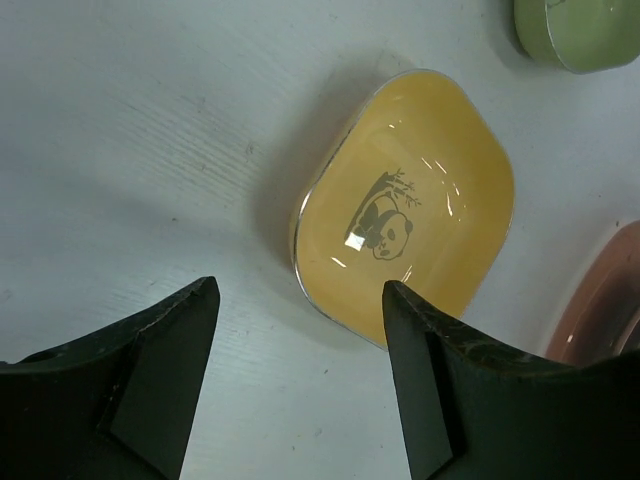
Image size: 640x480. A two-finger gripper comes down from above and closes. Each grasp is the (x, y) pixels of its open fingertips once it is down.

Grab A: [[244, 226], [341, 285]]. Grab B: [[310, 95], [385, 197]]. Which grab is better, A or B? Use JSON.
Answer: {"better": "B", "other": "off_balance"}

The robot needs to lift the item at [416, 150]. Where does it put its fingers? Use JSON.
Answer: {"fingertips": [[306, 118], [394, 191]]}

